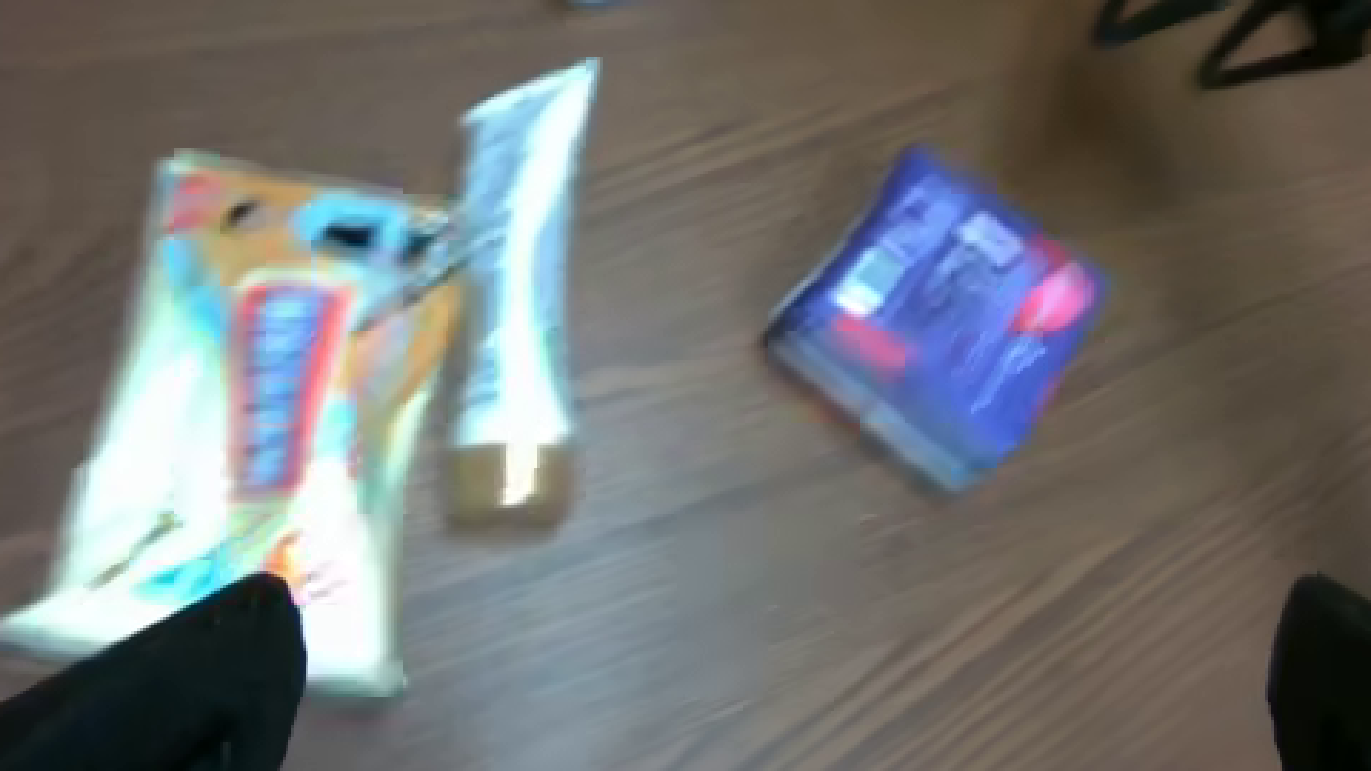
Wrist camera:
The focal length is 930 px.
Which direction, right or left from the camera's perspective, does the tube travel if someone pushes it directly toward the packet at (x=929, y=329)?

right

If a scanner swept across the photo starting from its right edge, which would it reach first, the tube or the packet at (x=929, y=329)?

the packet

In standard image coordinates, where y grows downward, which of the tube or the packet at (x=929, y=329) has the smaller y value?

the tube

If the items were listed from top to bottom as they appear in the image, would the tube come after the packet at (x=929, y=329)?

no

